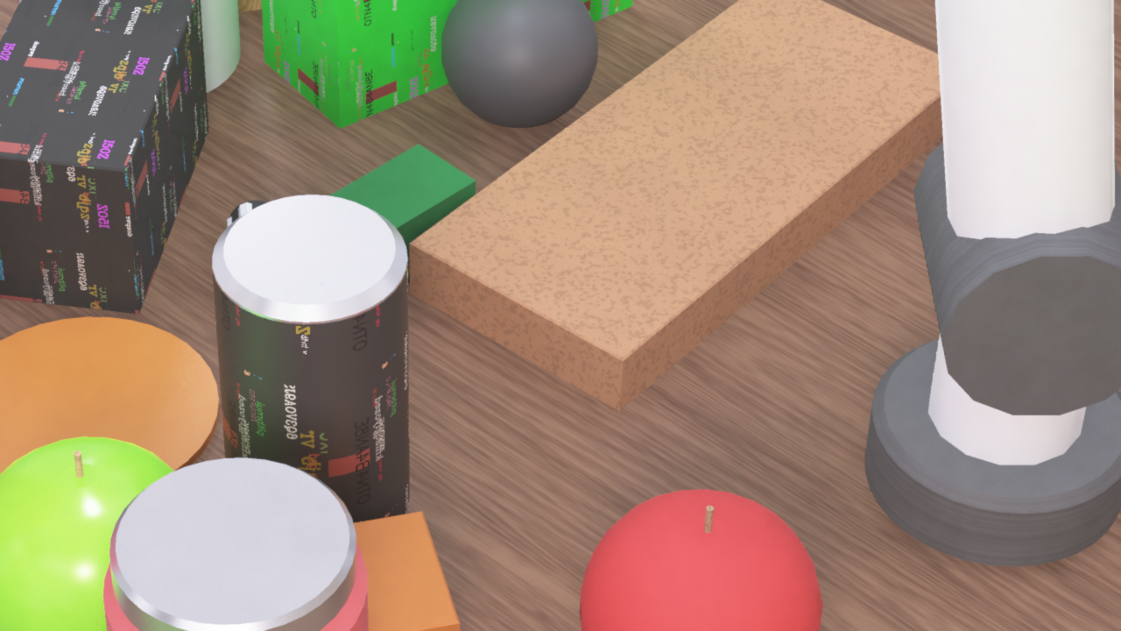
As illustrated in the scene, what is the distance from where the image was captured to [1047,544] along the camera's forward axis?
1006mm

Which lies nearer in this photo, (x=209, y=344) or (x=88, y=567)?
(x=88, y=567)

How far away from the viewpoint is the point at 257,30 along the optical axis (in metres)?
1.252

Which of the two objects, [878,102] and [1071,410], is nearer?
[1071,410]

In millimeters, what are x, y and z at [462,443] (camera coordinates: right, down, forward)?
(-37, 48, 1056)

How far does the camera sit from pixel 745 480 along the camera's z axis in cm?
104.5

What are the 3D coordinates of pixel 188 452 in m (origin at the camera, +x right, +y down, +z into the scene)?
(-0.138, 0.051, 1.042)

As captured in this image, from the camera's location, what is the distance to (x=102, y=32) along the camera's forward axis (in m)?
1.123

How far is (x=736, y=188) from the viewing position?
3.715 feet

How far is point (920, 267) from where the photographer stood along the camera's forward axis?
1.141 meters

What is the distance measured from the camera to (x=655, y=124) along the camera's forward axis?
116.3cm

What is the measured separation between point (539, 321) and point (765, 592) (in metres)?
0.199

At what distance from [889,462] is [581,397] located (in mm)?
129

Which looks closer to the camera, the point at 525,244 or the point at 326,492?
the point at 326,492

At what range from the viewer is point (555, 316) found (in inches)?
42.13

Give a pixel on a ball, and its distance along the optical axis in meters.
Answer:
(519, 58), 1.157 meters

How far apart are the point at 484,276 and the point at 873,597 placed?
20.1 centimetres

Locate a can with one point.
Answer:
(317, 346)

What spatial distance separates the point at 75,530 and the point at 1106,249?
1.157ft
